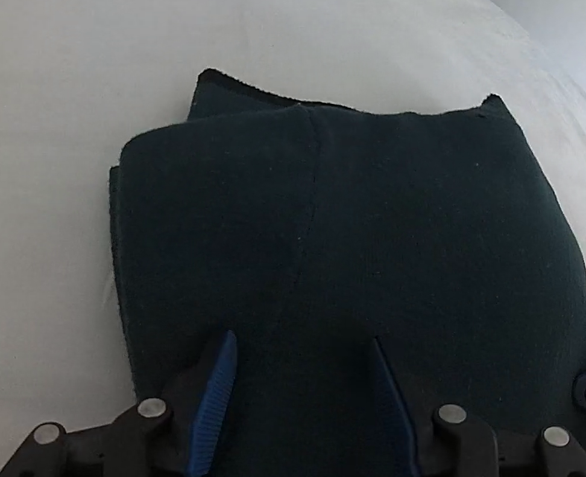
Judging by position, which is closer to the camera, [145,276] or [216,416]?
[216,416]

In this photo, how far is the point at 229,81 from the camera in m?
0.182

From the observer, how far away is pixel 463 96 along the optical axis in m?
0.318

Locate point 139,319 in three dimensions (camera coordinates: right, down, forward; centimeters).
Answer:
(-4.7, 2.5, 10.5)

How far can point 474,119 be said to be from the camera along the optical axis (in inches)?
7.16

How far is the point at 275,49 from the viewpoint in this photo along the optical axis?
255 millimetres

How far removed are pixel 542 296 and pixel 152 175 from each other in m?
0.167

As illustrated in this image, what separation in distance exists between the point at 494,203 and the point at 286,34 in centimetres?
22.4

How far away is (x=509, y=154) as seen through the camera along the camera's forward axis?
0.172m

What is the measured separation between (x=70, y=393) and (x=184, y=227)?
69 mm

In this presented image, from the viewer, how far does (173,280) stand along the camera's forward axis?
0.113 metres

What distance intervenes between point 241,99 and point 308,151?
2.50 inches

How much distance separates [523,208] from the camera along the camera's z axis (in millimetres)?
152

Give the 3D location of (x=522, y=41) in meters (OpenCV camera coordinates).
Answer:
(0.563, -0.488, 0.684)

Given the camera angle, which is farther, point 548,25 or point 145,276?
point 548,25

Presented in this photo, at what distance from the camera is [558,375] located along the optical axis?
120 millimetres

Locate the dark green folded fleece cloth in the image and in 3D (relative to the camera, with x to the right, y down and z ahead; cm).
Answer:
(358, 251), at (2.3, 0.4, 12.7)

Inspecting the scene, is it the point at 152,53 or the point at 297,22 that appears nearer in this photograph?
the point at 152,53
